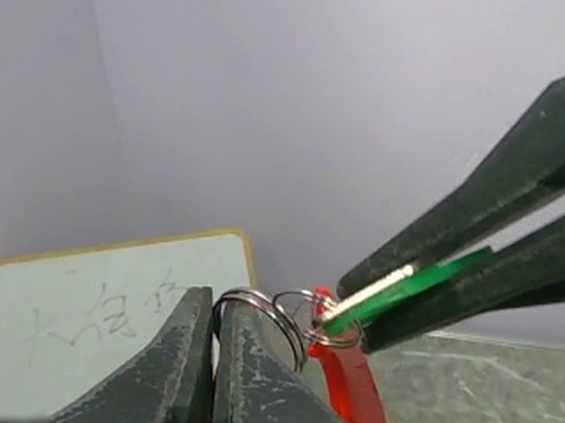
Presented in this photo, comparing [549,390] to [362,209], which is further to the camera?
[362,209]

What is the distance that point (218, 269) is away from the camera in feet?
2.57

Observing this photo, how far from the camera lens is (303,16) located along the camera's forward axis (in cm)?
76.7

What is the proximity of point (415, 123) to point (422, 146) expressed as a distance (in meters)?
0.03

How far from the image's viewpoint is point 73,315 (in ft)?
2.46

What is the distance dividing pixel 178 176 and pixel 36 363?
1.043 ft

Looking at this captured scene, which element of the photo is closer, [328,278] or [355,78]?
[355,78]

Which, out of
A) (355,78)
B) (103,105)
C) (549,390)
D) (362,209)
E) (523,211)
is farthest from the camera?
(103,105)

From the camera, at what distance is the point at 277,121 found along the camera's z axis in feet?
2.74

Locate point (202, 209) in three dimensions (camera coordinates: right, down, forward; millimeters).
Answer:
(-108, -2, 934)

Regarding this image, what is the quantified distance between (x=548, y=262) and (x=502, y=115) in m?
0.65

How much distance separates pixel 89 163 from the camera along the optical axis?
2.915 ft

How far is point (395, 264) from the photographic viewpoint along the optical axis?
129 mm

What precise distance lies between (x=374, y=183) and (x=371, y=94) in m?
0.11

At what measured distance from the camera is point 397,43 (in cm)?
74.2

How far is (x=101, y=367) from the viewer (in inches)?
28.21

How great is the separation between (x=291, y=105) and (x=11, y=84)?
317 mm

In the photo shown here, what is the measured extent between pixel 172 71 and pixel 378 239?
32.7 cm

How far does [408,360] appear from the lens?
0.77m

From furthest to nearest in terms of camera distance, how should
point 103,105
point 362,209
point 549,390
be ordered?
point 103,105
point 362,209
point 549,390

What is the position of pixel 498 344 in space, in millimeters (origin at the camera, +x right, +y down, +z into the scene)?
(241, 149, 783)

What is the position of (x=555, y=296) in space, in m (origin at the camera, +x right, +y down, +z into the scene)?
(0.057, 0.018, 0.146)
